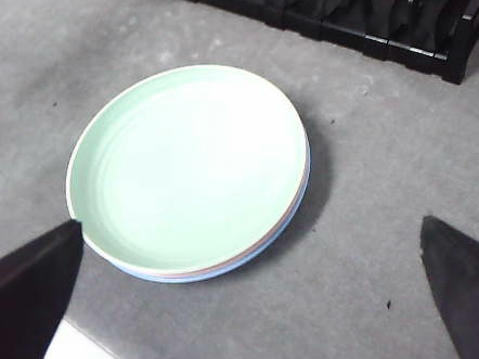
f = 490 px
Question: Tell me which way, left or right, the TCP should go for the black rack at (417,20).
Answer: right

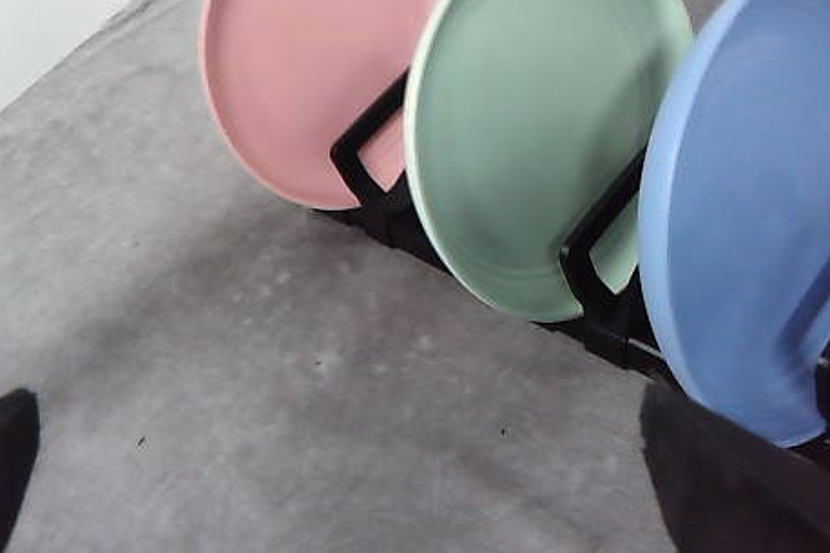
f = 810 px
Question: Tell me which way, left or right, the TCP should go for the green plate at (555,38).
Answer: right

